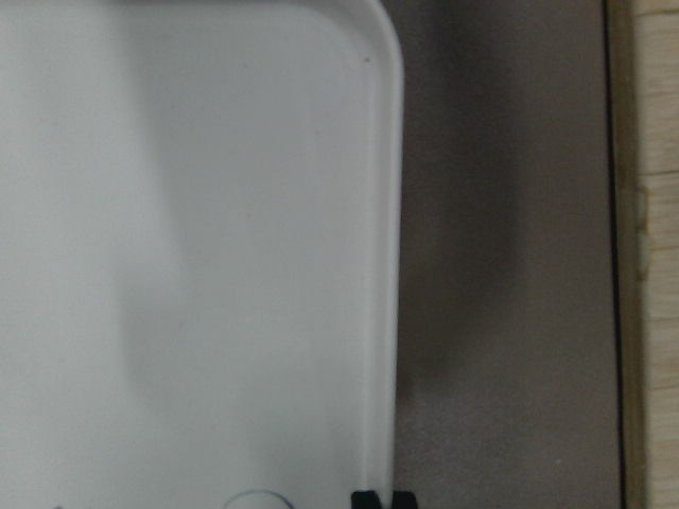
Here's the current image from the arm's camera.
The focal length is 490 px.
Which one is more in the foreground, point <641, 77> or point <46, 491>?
point <641, 77>
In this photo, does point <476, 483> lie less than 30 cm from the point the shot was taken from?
yes
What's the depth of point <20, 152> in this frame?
~15.6 cm
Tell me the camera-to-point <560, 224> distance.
~16.3 cm
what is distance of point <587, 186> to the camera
~16.2 cm
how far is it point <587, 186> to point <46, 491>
~21.4 cm
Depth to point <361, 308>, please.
~16.4 cm
